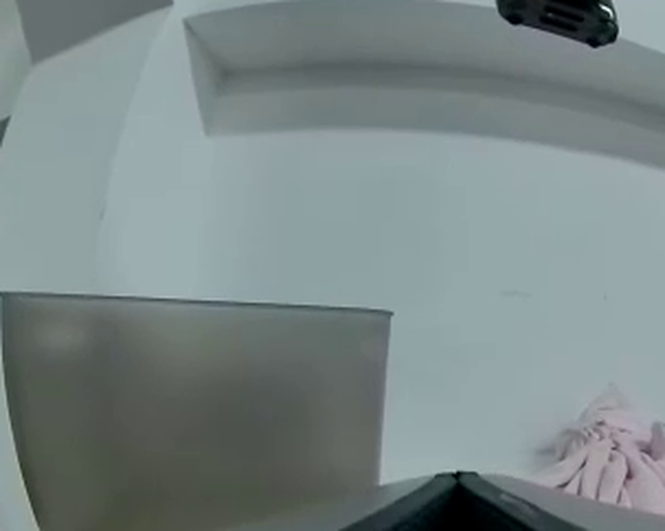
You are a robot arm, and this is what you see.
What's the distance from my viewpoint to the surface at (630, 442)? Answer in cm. 23.7
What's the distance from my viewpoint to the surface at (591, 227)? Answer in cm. 46.7
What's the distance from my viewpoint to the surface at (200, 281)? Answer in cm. 60.6
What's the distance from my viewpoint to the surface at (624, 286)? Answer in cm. 43.3
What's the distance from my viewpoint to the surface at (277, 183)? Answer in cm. 60.4
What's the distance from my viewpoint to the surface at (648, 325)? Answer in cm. 40.8
